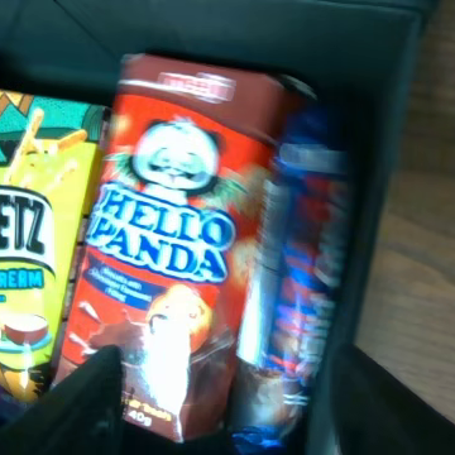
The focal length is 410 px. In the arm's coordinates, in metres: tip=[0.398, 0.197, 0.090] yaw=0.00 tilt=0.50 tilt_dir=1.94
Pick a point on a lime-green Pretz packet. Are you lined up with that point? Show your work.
Lime-green Pretz packet: pixel (22, 157)
Going straight down, the gripper lands at: (254, 323)
Gap right in the picture: about -0.105 m
Gap up in the picture: about 0.068 m
Picture right, in the arm's axes = (cos(yaw), sin(yaw)) = (cos(0.00), sin(0.00)) = (1.000, 0.000)
Picture up, in the arm's axes = (-sin(yaw), cos(yaw)) = (0.000, 1.000)
Move = gap right * picture right + gap up * picture up = -0.105 * (1.000, 0.000) + 0.068 * (0.000, 1.000) = (-0.105, 0.068) m
New position = tip + move = (0.398, 0.197) + (-0.105, 0.068) = (0.293, 0.265) m
Length of the move = sqrt((-0.105)^2 + 0.068^2) = 0.125 m
Lined up (within 0.02 m)? 0.125 >= 0.02, so no
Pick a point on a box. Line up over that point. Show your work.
Box: pixel (33, 46)
Going straight down, the gripper lands at: (254, 323)
Gap right in the picture: about -0.099 m
Gap up in the picture: about 0.117 m
Picture right, in the arm's axes = (cos(yaw), sin(yaw)) = (cos(0.00), sin(0.00)) = (1.000, 0.000)
Picture up, in the arm's axes = (-sin(yaw), cos(yaw)) = (0.000, 1.000)
Move = gap right * picture right + gap up * picture up = -0.099 * (1.000, 0.000) + 0.117 * (0.000, 1.000) = (-0.099, 0.117) m
New position = tip + move = (0.398, 0.197) + (-0.099, 0.117) = (0.299, 0.314) m
Length of the move = sqrt((-0.099)^2 + 0.117^2) = 0.153 m
Lined up already (within 0.02 m)? 0.153 >= 0.02, so no
